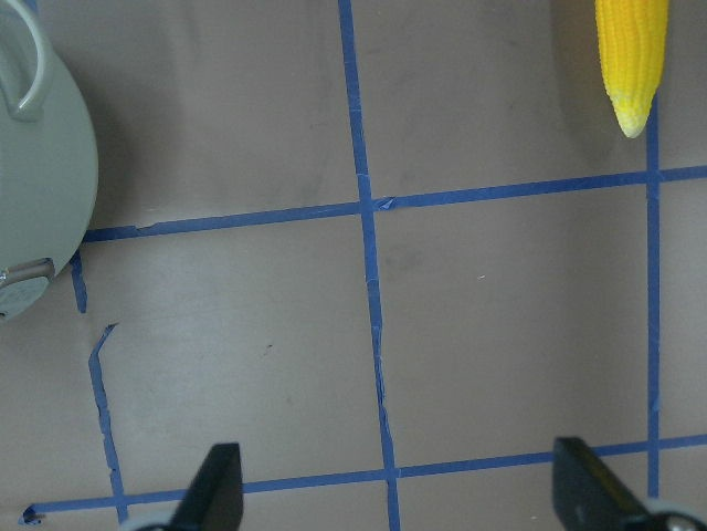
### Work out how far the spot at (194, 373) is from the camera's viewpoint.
That's 446 millimeters.

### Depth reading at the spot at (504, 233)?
Roughly 430 millimeters.

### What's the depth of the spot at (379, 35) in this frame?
Its depth is about 401 millimeters.

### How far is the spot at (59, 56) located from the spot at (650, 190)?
I get 488 millimeters.

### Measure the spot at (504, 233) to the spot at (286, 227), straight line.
It comes to 182 millimeters.

